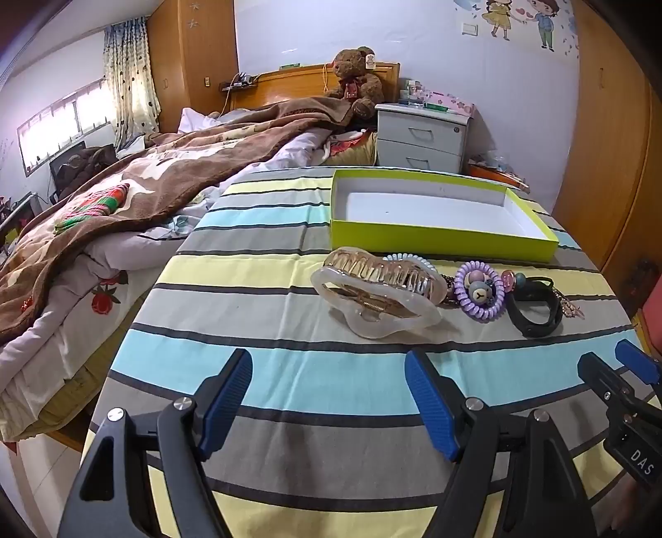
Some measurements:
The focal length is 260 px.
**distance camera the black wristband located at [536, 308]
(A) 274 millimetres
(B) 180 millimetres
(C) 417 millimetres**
B

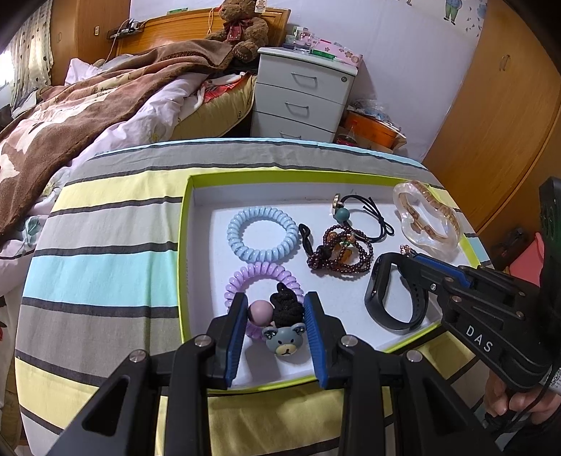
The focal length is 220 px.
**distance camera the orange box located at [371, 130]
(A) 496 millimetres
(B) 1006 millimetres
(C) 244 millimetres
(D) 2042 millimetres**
B

